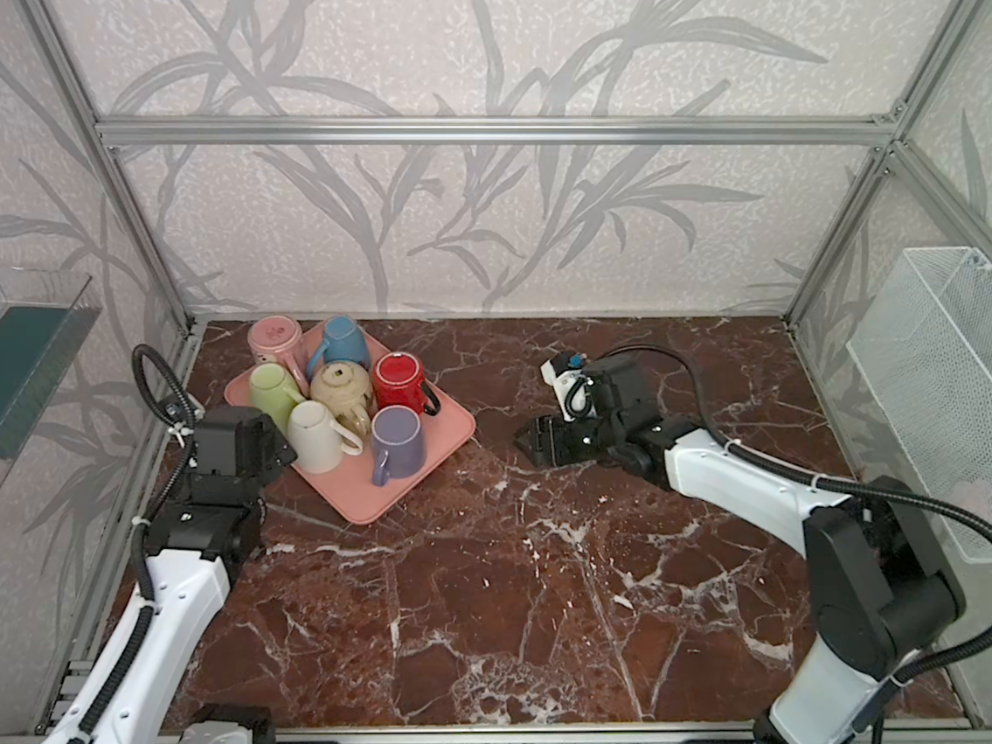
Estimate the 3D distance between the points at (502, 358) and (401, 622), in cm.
50.3
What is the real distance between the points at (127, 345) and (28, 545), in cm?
37.1
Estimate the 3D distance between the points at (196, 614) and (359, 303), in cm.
82.0
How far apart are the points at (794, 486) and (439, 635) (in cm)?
51.3
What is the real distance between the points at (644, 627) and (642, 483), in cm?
22.4
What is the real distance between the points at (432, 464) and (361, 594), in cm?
22.7
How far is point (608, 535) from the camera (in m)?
0.959
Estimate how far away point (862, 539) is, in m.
0.483
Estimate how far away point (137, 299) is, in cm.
113.8
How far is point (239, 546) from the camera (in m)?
0.573
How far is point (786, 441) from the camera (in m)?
1.069
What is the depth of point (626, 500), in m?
0.995
